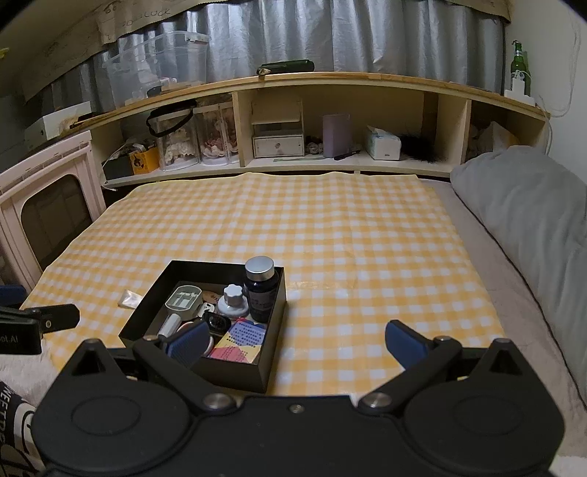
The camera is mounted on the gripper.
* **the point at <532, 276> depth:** 366mm
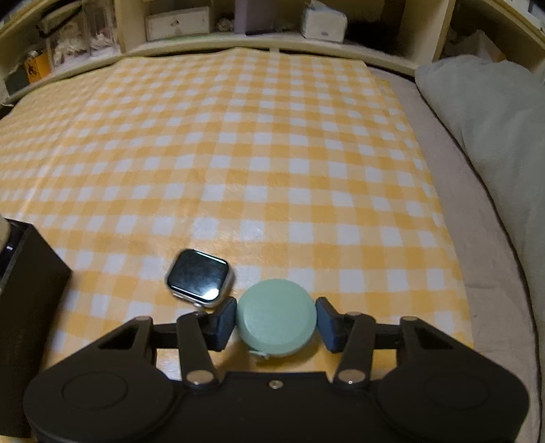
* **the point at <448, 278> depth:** 183mm
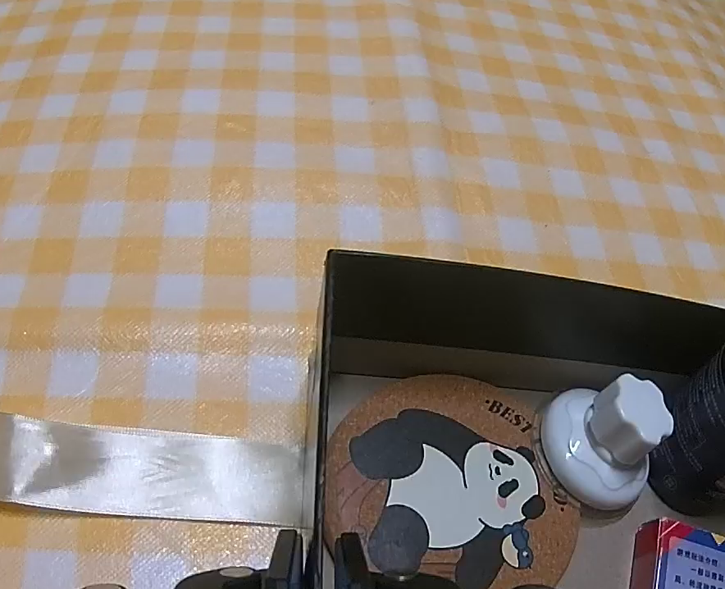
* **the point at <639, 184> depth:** 326mm
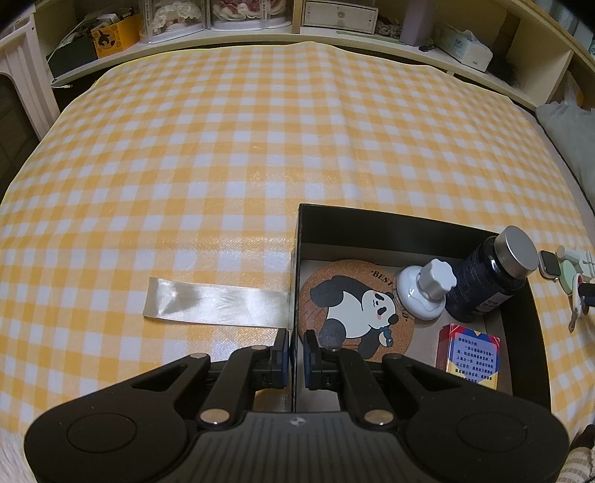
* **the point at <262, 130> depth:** 295mm
